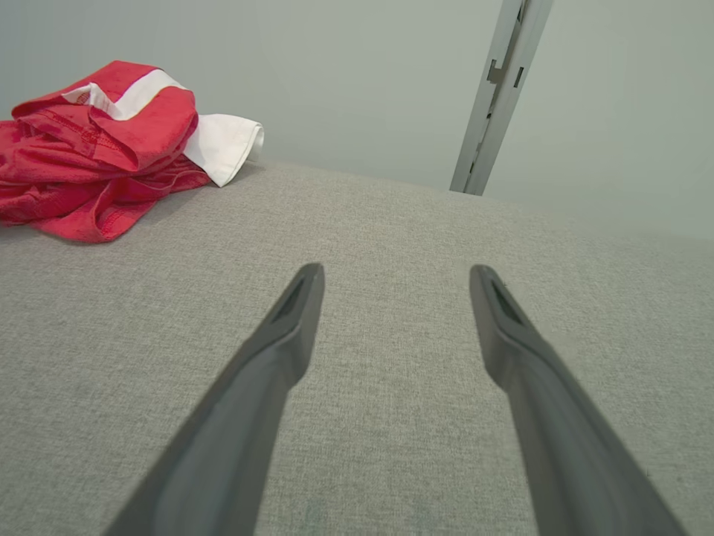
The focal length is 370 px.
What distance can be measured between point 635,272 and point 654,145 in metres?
0.532

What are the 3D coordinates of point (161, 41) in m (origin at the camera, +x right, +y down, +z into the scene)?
(-0.337, -0.391, 0.625)

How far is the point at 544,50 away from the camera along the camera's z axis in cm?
59.4

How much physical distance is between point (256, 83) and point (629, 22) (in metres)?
0.662

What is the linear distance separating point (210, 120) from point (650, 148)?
812 mm

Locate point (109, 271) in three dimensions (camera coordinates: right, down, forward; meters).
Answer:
(-0.169, 0.002, 0.258)

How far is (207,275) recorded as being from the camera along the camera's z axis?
0.264 metres

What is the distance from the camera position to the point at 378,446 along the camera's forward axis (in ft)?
0.613

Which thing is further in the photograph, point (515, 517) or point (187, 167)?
point (187, 167)

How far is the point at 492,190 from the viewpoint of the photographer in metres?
0.755

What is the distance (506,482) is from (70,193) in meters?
0.352

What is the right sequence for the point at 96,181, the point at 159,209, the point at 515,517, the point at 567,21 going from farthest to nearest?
the point at 567,21 → the point at 159,209 → the point at 96,181 → the point at 515,517

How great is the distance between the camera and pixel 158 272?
262 millimetres

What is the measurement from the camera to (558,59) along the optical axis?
1.973ft

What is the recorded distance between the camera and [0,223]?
296mm

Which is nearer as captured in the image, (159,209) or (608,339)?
(608,339)

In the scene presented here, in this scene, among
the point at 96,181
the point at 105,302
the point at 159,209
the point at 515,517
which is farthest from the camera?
the point at 159,209

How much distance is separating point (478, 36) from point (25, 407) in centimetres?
72.2

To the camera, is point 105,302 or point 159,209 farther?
point 159,209

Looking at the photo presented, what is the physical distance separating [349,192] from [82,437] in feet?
0.996

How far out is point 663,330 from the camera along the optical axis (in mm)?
272

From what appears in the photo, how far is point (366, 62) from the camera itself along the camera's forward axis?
0.628 meters

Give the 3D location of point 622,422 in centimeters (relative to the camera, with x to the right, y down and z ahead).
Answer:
(16.1, 9.4, 20.6)
